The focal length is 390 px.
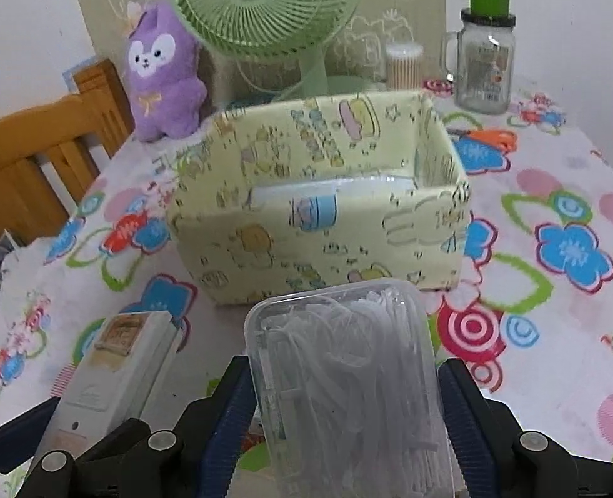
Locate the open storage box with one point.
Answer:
(317, 190)

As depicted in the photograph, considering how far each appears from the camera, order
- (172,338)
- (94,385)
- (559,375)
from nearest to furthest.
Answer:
(94,385) → (172,338) → (559,375)

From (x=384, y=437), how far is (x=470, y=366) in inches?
6.05

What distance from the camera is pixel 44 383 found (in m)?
0.283

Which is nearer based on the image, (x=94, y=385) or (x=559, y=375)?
(x=94, y=385)

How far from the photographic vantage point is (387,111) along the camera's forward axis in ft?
1.074

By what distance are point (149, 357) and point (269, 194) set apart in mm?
249

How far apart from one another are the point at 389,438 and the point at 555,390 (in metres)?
0.172

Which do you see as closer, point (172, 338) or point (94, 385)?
point (94, 385)

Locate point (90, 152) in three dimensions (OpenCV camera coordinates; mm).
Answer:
(-456, -203, 699)

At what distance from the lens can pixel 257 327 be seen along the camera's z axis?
0.120m

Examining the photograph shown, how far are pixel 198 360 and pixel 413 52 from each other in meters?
0.467

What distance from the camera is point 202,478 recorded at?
66mm

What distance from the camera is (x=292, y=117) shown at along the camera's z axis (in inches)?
13.41

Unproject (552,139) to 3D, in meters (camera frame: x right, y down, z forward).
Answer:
(0.306, -0.145, 0.401)

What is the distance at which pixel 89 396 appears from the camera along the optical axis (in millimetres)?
142

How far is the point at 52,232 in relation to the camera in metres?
0.828

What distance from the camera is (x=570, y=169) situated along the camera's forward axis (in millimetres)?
356
